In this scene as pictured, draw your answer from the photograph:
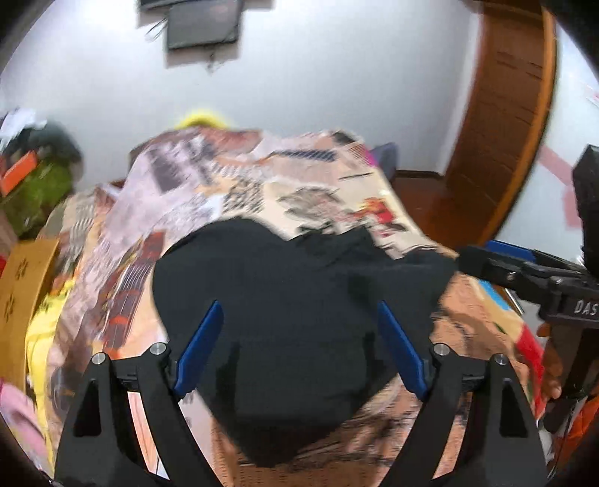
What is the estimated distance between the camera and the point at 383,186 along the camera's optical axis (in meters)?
0.680

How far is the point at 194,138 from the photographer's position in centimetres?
54.8

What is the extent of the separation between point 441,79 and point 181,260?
2109 millimetres

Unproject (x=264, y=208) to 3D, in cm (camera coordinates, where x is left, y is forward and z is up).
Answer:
(6.1, 38.8, 5.7)

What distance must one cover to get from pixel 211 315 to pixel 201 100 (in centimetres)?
134.8

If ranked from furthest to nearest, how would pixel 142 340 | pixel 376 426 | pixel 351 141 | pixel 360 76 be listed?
pixel 360 76, pixel 351 141, pixel 142 340, pixel 376 426

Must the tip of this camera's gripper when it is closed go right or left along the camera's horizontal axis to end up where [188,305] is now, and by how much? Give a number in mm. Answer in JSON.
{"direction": "left", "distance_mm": 108}

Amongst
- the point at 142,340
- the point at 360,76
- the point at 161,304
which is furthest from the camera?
the point at 360,76

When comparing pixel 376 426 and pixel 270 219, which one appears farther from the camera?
pixel 270 219

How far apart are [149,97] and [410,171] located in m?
2.077

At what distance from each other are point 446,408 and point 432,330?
21.9cm

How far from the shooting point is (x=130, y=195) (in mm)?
403

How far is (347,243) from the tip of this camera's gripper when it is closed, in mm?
201

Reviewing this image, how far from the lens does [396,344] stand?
0.268 ft

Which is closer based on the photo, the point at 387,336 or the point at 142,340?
the point at 387,336

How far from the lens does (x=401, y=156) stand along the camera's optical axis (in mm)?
1721

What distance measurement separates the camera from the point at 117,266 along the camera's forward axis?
1.161 ft

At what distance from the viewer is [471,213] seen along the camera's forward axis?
1593 mm

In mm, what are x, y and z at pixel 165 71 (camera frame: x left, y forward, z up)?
(728, 824, 918)

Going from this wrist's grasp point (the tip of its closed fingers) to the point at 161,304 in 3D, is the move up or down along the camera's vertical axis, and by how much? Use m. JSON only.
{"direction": "down", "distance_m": 0.030}

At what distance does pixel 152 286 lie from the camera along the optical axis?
8.34 inches

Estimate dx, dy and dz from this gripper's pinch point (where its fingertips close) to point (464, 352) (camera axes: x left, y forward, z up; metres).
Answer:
(-0.186, 0.059, -0.091)

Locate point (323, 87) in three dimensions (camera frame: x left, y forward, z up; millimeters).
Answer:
(-143, 1181, 943)

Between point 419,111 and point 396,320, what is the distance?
1.940 m

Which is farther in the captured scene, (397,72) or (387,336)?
(397,72)

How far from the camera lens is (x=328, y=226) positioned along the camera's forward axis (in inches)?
14.45

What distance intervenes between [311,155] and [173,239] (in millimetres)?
439
